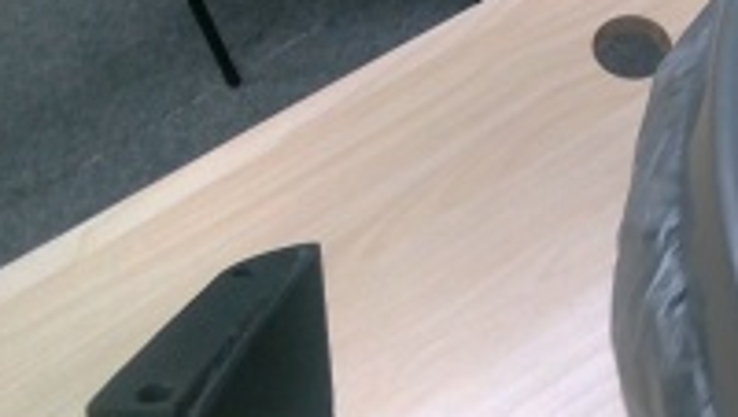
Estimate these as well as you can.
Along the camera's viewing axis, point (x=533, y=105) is 0.48 metres out.
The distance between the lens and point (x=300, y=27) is 1.41 metres.
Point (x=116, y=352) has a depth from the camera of 0.45 metres.
